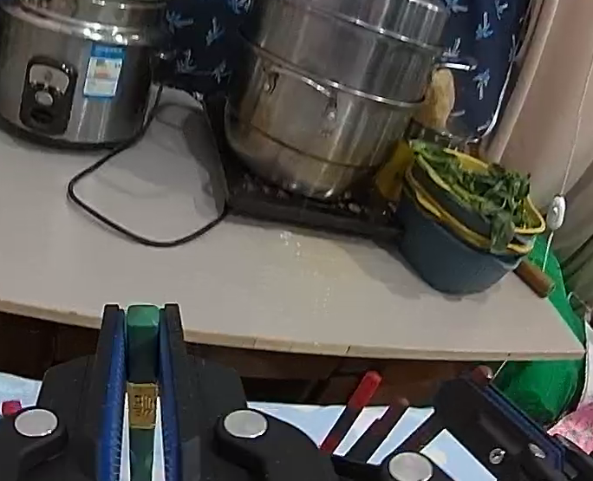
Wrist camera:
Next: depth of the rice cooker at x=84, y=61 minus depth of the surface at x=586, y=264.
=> -0.676m
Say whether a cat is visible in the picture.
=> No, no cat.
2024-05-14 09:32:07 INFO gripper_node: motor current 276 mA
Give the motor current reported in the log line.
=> 276 mA
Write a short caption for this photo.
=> Gripper facing a cluttered kitchen counter
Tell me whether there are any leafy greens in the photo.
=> Yes, there are leafy greens in the photo.
